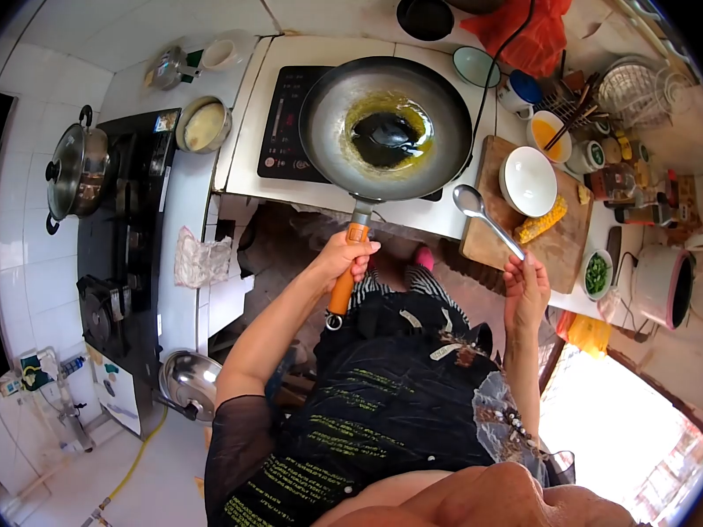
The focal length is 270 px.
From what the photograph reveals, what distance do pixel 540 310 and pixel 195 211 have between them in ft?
2.489

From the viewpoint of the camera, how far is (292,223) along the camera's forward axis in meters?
1.319

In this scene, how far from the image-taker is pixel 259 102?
57.2 centimetres

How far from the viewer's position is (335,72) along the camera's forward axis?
45.5 centimetres

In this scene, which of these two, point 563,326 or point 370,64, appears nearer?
point 370,64

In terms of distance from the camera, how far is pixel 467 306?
134.3 centimetres

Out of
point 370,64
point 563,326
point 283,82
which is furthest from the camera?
point 563,326

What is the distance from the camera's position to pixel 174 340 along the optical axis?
0.687 metres

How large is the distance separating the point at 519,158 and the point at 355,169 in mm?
361

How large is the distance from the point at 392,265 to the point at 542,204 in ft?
3.014

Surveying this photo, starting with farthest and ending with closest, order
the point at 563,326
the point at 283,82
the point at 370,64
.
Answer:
1. the point at 563,326
2. the point at 283,82
3. the point at 370,64

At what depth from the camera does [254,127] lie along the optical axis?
1.910 ft

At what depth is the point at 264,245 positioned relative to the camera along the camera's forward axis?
1.391 m

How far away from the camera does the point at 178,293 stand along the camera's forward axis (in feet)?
2.135

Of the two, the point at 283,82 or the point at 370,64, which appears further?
the point at 283,82

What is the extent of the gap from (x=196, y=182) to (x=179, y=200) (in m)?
0.070

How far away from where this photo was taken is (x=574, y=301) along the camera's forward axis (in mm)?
599

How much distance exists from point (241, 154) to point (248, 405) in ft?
1.874

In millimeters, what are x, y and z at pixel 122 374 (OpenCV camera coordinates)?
(-960, 460, 757)

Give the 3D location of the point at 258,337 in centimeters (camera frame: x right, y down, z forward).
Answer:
(-13.2, 10.5, 36.1)

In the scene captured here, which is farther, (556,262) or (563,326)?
(563,326)

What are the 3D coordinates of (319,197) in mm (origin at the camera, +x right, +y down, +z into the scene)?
(-74, -156, 628)

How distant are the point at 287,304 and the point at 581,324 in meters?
1.239
